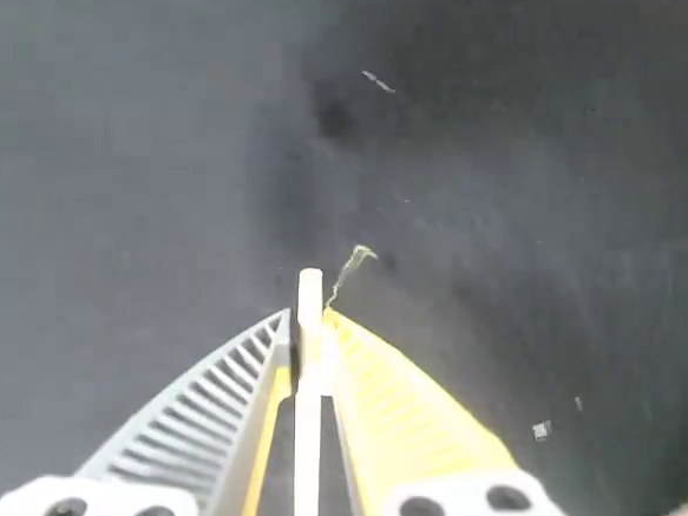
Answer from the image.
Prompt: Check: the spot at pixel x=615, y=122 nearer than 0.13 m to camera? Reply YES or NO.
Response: NO

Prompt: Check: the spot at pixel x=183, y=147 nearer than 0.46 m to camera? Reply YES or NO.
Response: YES

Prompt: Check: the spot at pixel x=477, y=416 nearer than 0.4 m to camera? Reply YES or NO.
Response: YES

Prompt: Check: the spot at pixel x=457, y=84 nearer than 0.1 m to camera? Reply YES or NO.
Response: NO

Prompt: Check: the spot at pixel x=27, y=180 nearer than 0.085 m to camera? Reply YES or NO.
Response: NO

